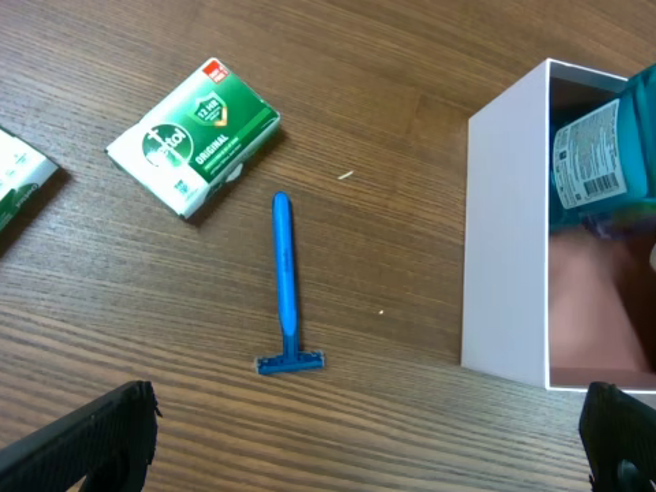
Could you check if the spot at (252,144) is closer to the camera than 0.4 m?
Yes.
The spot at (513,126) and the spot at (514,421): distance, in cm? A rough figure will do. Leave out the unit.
21
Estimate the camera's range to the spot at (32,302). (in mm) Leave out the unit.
264
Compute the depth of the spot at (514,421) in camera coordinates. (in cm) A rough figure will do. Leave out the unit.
31
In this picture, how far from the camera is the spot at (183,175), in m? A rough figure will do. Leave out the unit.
0.26
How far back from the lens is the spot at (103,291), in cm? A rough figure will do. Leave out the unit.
27
